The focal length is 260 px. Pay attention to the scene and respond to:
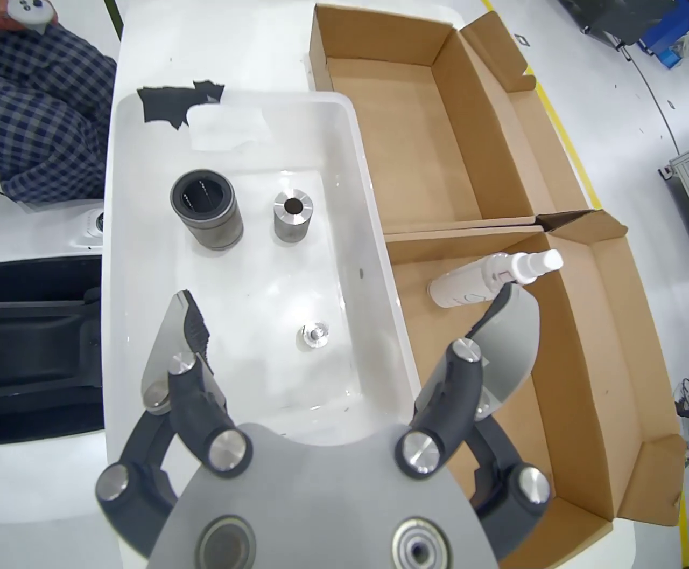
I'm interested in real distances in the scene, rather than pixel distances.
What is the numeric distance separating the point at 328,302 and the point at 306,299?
0.080 ft

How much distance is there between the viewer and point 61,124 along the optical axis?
391mm

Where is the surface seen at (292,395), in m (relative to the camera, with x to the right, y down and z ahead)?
(-0.043, 0.120, 0.256)

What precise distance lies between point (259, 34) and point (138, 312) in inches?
16.81

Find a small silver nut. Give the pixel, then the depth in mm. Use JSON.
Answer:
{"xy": [313, 333], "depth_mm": 226}

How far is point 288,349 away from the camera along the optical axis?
0.870ft

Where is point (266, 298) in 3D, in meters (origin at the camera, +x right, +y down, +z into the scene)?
(-0.073, 0.026, 0.273)

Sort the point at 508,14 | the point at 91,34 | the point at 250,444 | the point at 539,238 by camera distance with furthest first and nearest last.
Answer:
the point at 508,14, the point at 91,34, the point at 539,238, the point at 250,444

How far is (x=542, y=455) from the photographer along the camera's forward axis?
286mm

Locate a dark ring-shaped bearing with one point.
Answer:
[208,209]

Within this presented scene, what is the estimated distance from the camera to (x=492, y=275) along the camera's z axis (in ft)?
0.709

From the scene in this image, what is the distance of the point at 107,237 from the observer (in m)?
0.174

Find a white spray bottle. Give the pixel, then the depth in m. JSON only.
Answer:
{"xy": [492, 278], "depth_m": 0.216}

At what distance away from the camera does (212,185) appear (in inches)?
8.85

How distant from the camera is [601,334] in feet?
0.974

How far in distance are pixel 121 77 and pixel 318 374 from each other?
43.9cm

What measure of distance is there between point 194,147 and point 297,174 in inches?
4.43

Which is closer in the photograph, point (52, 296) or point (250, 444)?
point (250, 444)

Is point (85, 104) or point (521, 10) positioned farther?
point (521, 10)

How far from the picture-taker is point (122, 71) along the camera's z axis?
12.13 inches

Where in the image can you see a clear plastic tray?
(337, 180)
